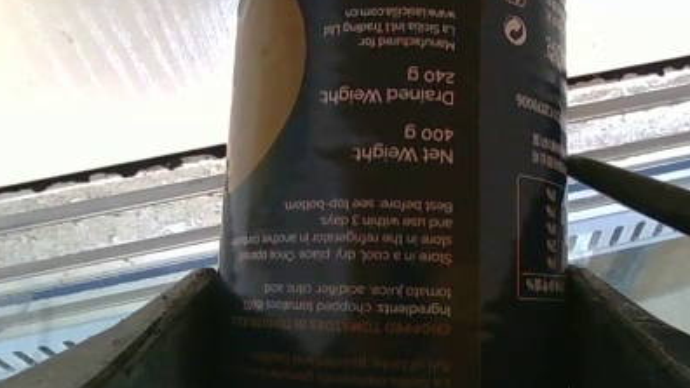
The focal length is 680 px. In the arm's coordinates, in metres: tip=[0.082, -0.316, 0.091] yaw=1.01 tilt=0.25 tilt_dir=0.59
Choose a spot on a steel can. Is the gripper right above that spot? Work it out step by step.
Steel can: pixel (387, 355)
Where the gripper would land: (330, 42)
Gap right in the image ≈ -0.007 m (as if seen from straight overhead; perspective puts the point's pixel right of the landing spot)
Gap up in the image ≈ 0.031 m (as if seen from straight overhead; perspective puts the point's pixel below the landing spot)
Image right, in the arm's axes = (cos(yaw), sin(yaw)) = (cos(1.01), sin(1.01)) = (0.532, 0.847)
Image up, in the arm's axes = (-sin(yaw), cos(yaw)) = (-0.847, 0.532)
Move = gap right × image right + gap up × image up = -0.007 × (0.532, 0.847) + 0.031 × (-0.847, 0.532) = (-0.030, 0.011) m
Target = tip + move = (0.082, -0.316) + (-0.030, 0.011) = (0.052, -0.305) m
Length of the move = √((-0.030)² + 0.011²) = 0.032 m
Lined up (within 0.02 m)? 0.032 ≥ 0.02, so no
